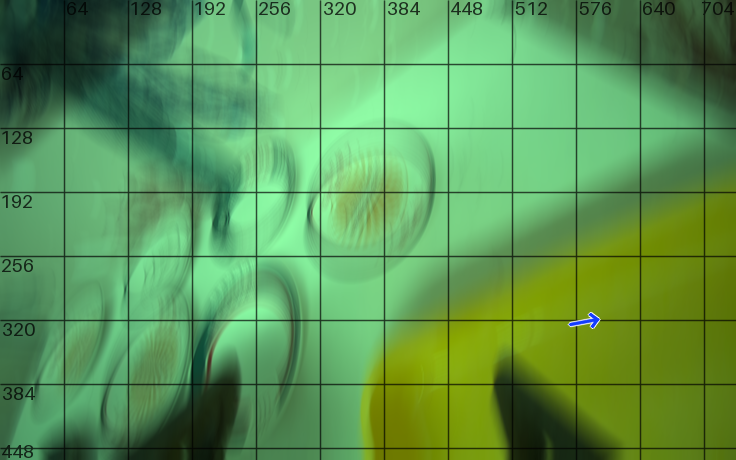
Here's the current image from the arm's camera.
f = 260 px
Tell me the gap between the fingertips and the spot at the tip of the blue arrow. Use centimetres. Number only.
20.4
